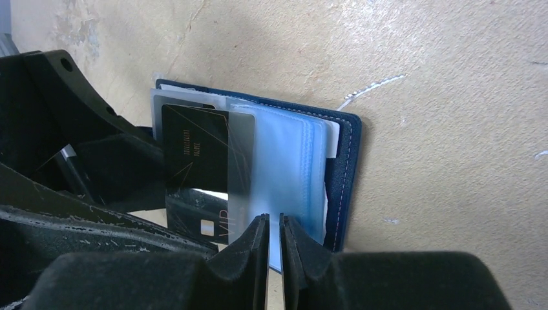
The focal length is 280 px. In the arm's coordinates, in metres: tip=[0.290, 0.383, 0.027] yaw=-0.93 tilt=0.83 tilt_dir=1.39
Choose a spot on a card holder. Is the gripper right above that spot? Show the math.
Card holder: pixel (341, 166)
Where the gripper would land: (276, 225)
Gap right in the picture ≈ 0.032 m
Gap up in the picture ≈ 0.035 m
Picture right, in the arm's axes = (cos(yaw), sin(yaw)) = (cos(-0.93), sin(-0.93)) = (0.598, -0.802)
Picture up, in the arm's axes = (-sin(yaw), cos(yaw)) = (0.802, 0.598)
Move = gap right × picture right + gap up × picture up = 0.032 × (0.598, -0.802) + 0.035 × (0.802, 0.598) = (0.047, -0.005) m
Goal = tip + move = (0.290, 0.383) + (0.047, -0.005) = (0.337, 0.378) m
Distance to move = √(0.047² + (-0.005)²) = 0.047 m
Lined up (within 0.02 m)? 0.047 ≥ 0.02, so no
